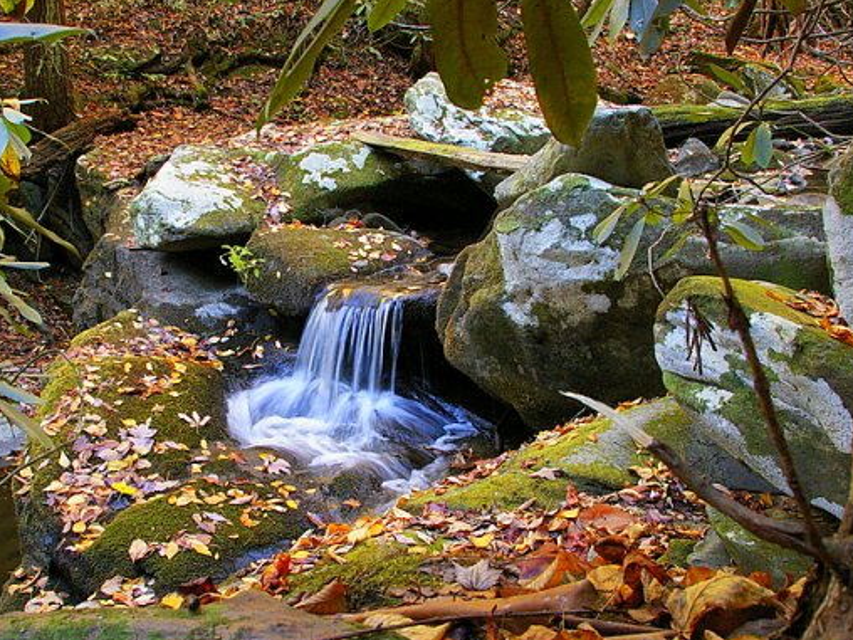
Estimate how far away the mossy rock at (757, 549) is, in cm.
221.7
